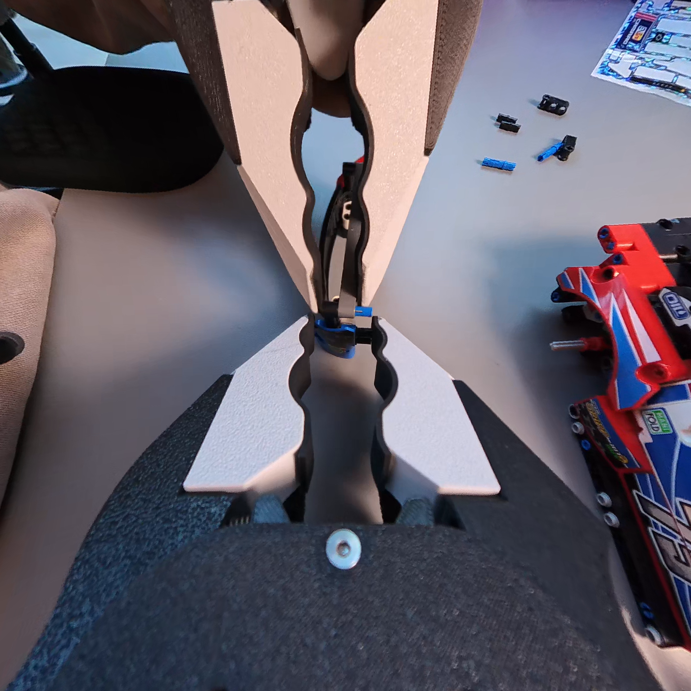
Prompt: Find out if the grey table located at (149,299) is farther than 4 inches from the camera
Write 1 for yes and 0 for no.
Response: 1

Prompt: Find out if the surface at (116,60) is farther than 6 inches from the camera
Write 1 for yes and 0 for no.
Response: 1

Prompt: Find out if the surface at (239,63) is farther than 8 inches from the camera
Write 1 for yes and 0 for no.
Response: 0

Prompt: Find out if the surface at (177,369) is farther than 13 inches from the camera
Write 1 for yes and 0 for no.
Response: 0

Prompt: Find out if the surface at (69,344) is farther than 3.5 inches from the camera
Write 1 for yes and 0 for no.
Response: 1

Prompt: Find out if the surface at (79,478) is farther than 10 inches from the camera
Write 1 for yes and 0 for no.
Response: 0

Prompt: How far does the surface at (189,203) lie from the point of view of this shot?
Response: around 8.4 inches

Prompt: The surface at (306,135) — depth?
Response: around 9.6 inches

